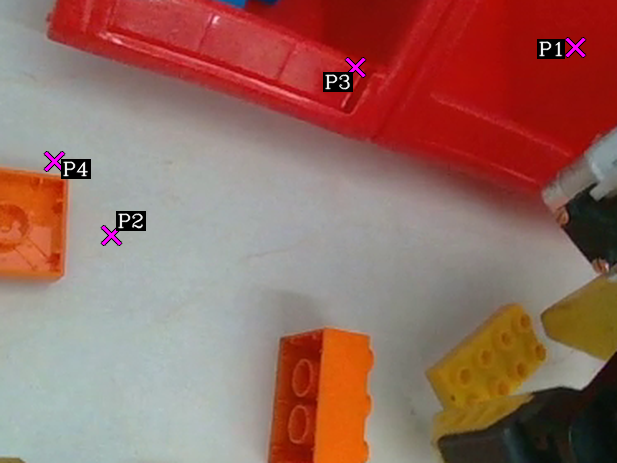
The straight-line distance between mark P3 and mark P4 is 11 cm.
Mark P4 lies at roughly 22 cm from the camera.
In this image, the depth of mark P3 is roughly 24 cm.
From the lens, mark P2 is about 22 cm away.
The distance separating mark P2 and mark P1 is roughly 24 cm.
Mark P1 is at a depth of 32 cm.
